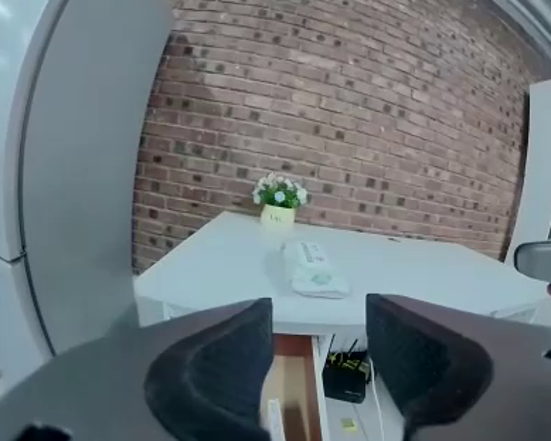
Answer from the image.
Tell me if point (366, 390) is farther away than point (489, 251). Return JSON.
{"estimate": false}
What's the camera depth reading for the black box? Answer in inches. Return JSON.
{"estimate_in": 37.4}
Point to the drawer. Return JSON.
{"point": [302, 384]}
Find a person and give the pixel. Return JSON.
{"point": null}
